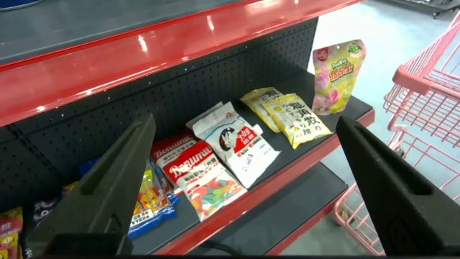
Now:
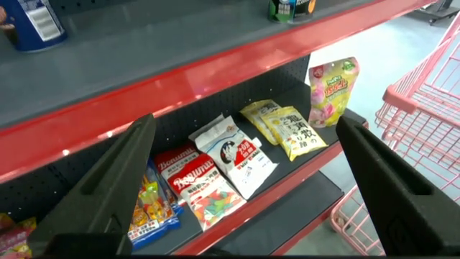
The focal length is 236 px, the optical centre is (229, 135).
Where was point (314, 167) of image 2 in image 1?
[318, 156]
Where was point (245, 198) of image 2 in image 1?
[245, 187]
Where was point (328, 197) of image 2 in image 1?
[331, 190]
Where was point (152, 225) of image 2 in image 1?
[145, 215]
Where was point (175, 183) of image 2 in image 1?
[170, 170]
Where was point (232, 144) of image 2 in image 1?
[232, 130]
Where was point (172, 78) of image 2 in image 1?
[160, 31]
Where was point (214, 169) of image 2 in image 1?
[212, 156]
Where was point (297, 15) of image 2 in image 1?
out of view
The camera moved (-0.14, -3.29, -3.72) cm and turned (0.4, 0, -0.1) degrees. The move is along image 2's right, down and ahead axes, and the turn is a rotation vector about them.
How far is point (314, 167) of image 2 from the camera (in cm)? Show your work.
Same point in image 1: (318, 156)
Lens distortion: small
With the camera's turn undone = (318, 156) rotated by (-0.4, 0, 0.1) degrees = (318, 158)
Disparity in y = 158 - 167 = -9 px, too small to triangulate
Depth by eye ≈ 69.3 cm
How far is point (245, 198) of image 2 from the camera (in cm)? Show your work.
Same point in image 1: (245, 187)
Lens distortion: small
With the camera's turn undone = (245, 187) rotated by (-0.4, 0, 0.1) degrees = (245, 189)
Disparity in y = 189 - 198 = -9 px, too small to triangulate
Depth by eye ≈ 60.1 cm
